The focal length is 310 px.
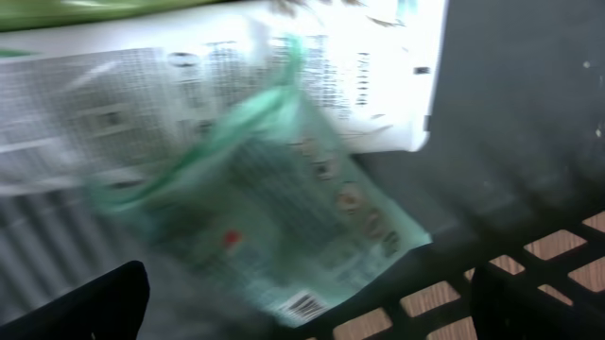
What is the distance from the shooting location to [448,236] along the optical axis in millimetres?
168

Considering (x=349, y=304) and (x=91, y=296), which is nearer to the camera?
(x=91, y=296)

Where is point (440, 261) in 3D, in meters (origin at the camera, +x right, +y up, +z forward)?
(0.073, -0.048, 0.162)

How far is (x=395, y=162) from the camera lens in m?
0.157

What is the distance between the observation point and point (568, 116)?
0.169m

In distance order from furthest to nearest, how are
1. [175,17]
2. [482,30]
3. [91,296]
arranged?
[482,30] → [175,17] → [91,296]

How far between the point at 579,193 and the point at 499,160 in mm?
53

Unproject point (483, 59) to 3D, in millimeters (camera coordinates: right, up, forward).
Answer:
(91, 57, 154)

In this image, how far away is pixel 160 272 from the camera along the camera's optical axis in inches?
5.79

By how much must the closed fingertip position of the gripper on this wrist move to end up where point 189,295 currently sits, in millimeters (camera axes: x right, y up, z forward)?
(-56, -28, 56)

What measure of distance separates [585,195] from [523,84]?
0.074 metres

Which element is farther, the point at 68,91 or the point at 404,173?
the point at 404,173

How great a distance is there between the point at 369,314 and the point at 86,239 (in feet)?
0.450

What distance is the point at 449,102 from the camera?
0.155 meters

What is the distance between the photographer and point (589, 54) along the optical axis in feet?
0.538

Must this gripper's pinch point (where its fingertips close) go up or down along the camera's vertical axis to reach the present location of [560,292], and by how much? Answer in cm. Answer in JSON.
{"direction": "down", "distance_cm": 1.9}

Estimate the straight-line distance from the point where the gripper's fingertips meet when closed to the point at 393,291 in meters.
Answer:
0.081

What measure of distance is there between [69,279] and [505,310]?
0.567ft

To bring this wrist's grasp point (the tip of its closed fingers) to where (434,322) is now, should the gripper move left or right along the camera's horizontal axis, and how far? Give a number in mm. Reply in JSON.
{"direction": "right", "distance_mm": 59}

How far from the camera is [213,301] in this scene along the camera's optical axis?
154 millimetres

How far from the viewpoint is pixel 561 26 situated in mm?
158

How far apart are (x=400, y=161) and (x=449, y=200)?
0.122 ft

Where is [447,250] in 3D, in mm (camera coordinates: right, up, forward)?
(78, -43, 165)

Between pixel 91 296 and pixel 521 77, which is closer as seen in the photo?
pixel 91 296

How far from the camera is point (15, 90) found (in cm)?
8.5

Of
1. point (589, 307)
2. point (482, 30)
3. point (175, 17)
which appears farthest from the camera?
point (482, 30)
